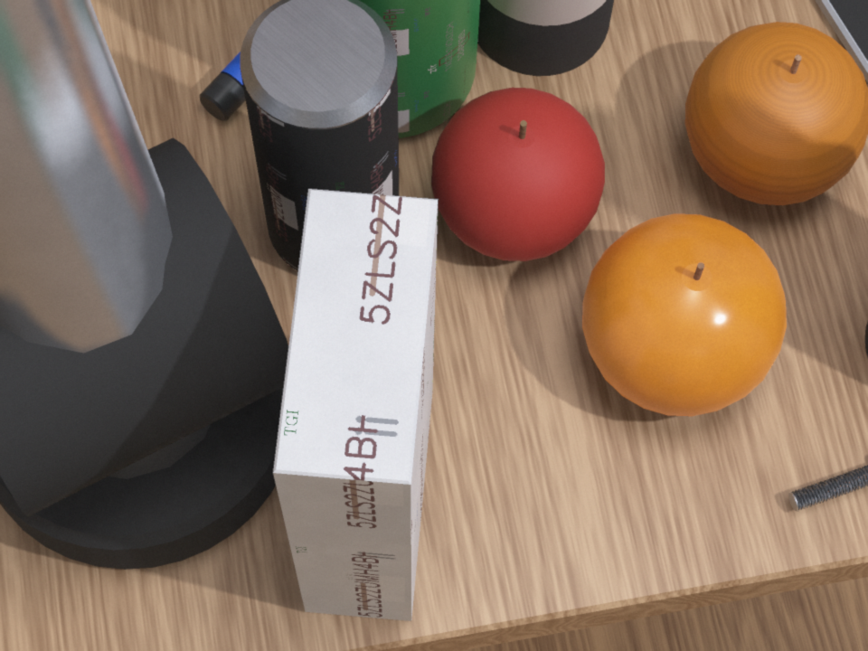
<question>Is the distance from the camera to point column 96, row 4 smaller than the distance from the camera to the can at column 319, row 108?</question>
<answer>No.</answer>
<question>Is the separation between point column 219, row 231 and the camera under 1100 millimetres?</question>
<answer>Yes.</answer>
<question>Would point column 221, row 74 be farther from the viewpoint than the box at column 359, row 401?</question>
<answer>Yes.</answer>
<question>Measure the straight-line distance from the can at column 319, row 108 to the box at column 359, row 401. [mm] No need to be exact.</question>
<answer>122 millimetres.</answer>
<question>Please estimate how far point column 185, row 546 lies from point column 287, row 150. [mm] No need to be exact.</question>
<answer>151 millimetres.</answer>
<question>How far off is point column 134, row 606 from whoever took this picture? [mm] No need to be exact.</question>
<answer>683 millimetres.</answer>
